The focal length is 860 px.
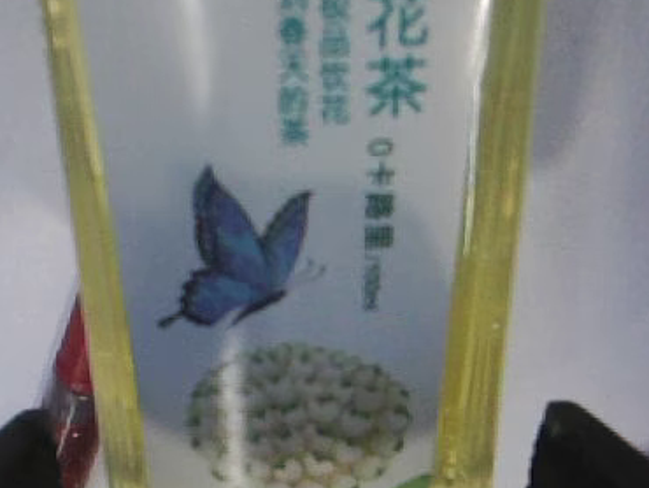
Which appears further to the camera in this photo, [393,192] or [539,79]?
[539,79]

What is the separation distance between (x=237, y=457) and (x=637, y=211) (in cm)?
9.3

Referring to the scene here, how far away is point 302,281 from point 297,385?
0.015 metres

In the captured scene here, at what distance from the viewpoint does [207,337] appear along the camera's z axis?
4.07 inches

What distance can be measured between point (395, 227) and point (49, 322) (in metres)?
0.104

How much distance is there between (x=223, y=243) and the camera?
0.318ft

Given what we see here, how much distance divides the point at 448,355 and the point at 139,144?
0.045 m

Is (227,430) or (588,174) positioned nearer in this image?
(227,430)

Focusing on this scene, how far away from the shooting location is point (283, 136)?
9.0cm

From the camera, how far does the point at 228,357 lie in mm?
104

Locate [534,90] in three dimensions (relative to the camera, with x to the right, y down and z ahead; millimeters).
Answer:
(37, -27, 153)

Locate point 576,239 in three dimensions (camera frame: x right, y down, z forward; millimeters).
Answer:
(48, -1, 166)

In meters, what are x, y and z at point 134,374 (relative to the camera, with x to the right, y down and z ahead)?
(-0.024, 0.017, 0.108)

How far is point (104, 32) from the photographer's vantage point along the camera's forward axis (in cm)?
8.8

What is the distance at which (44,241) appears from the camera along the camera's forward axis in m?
0.167

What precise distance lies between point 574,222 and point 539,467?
2.49 inches

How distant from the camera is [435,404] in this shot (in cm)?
10.9

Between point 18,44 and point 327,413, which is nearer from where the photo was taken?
point 327,413

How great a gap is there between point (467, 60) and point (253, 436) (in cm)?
5.4

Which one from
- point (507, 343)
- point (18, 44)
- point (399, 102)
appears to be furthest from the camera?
point (507, 343)

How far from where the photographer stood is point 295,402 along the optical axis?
0.107 meters

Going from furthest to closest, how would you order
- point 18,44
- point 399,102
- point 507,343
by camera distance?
point 507,343 → point 18,44 → point 399,102

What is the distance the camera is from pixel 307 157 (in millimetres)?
91
